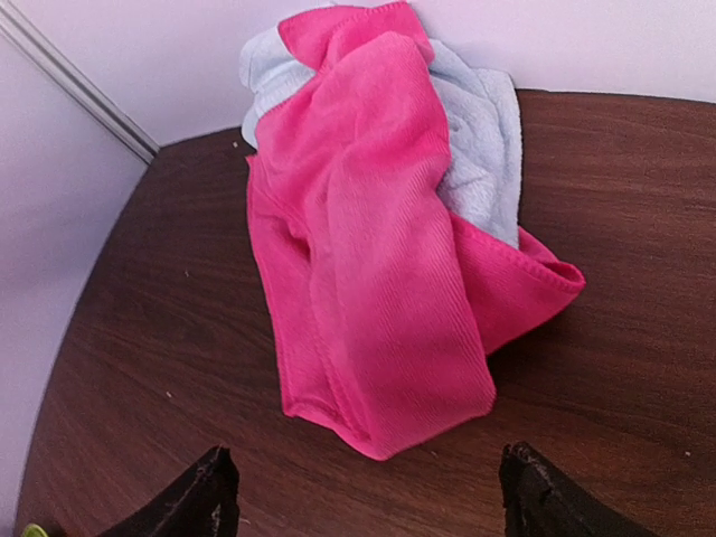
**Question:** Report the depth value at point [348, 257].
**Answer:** Relative to the camera, point [348, 257] sits at a depth of 15.5 cm.

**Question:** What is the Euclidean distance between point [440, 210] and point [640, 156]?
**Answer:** Going straight from point [440, 210] to point [640, 156] covers 15.9 cm.

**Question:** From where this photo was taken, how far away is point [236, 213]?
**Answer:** In camera coordinates, point [236, 213] has a depth of 32.4 cm.

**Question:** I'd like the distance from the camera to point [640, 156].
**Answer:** Relative to the camera, point [640, 156] sits at a depth of 19.0 cm.

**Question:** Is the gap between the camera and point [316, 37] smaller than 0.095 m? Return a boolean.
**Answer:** False

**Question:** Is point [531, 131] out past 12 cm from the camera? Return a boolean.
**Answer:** True

